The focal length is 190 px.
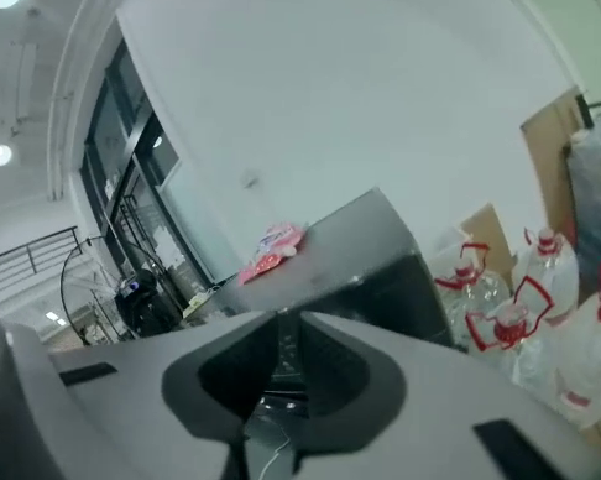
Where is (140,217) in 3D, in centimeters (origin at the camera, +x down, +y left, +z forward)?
(-27.9, 223.9, 208.7)

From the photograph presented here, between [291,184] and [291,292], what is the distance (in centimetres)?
79.3

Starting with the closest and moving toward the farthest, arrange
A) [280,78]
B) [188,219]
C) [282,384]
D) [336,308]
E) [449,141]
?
[336,308], [282,384], [449,141], [280,78], [188,219]

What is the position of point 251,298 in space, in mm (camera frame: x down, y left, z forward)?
(89, 73, 271)

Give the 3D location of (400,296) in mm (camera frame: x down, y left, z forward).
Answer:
(50, -87, 151)

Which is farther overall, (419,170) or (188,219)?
(188,219)

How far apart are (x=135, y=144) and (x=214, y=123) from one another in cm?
159.5

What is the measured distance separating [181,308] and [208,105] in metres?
2.448

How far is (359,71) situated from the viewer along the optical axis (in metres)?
0.623

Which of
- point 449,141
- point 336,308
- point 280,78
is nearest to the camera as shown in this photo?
point 336,308

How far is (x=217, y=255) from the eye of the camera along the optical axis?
1771 millimetres

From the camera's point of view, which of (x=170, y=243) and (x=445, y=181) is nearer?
(x=445, y=181)

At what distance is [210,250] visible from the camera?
178.0 centimetres

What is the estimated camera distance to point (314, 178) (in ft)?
2.906

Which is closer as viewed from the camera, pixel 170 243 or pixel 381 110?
pixel 381 110

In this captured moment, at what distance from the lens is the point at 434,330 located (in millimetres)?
152

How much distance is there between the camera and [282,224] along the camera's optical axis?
0.570 m

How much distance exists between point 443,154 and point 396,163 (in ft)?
0.724

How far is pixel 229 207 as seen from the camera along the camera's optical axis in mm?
1109

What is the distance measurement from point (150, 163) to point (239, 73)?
1795 millimetres

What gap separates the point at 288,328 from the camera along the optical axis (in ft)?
0.636

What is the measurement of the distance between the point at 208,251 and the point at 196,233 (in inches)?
9.32

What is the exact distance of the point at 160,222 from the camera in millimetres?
1908
